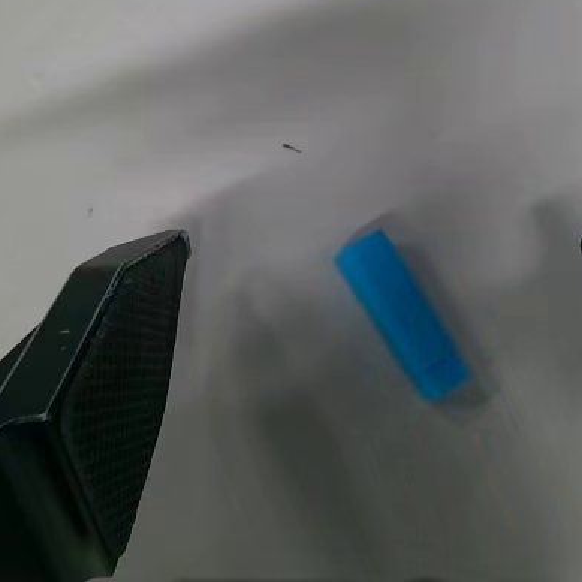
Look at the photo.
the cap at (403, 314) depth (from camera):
11 cm.
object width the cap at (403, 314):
1 cm.
